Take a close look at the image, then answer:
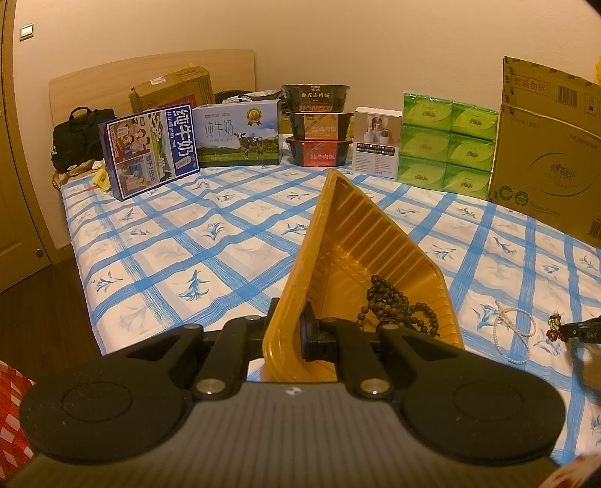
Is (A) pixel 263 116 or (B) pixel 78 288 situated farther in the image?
(B) pixel 78 288

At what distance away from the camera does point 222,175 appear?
2.588 feet

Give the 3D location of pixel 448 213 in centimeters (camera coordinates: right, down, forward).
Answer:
(35.3, -5.7, 56.5)

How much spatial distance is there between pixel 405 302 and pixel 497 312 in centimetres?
15.1

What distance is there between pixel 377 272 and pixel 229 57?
174.7cm

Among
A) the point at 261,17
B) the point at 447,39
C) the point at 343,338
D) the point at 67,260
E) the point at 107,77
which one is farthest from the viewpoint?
the point at 261,17

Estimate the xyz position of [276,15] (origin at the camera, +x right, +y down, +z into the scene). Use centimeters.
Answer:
(-10.9, -140.8, 135.1)

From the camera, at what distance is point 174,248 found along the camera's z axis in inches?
18.05

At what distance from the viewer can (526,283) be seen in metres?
0.346

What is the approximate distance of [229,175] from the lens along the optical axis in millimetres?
788

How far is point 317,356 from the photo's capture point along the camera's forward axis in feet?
0.318

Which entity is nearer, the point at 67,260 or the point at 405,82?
the point at 405,82

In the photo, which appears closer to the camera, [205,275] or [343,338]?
[343,338]

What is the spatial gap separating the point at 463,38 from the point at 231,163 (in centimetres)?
116.6

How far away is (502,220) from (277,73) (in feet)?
5.232

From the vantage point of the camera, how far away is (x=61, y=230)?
1.162 m

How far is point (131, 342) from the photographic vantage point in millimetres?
279

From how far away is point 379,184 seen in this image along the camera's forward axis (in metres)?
0.704

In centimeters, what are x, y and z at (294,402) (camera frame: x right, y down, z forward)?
(0.0, 3.5, 5.3)

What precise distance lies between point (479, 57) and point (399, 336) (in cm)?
137.4

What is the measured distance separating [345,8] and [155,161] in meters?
1.274

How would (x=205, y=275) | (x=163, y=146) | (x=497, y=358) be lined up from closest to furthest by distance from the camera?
(x=497, y=358) < (x=205, y=275) < (x=163, y=146)

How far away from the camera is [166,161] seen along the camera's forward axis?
0.739 m
